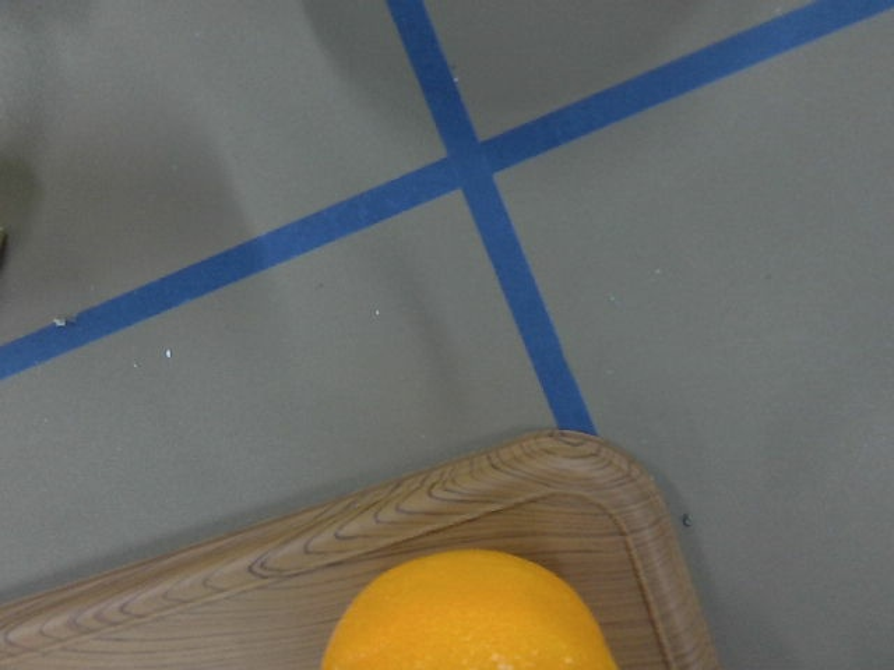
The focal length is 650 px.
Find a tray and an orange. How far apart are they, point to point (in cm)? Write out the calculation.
Tray: pixel (253, 599), depth ≈ 18.8 cm
Orange: pixel (464, 607), depth ≈ 14.5 cm
Gap in the image plane ≈ 6.2 cm
Depth gap = 18.8 − 14.5 = 4.3 cm
Total distance = √(gap in the image plane² + depth gap²) = √(6.2² + 4.3²) = 7.5 cm
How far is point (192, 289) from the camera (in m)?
0.200
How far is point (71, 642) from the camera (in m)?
0.193
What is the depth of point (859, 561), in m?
0.188
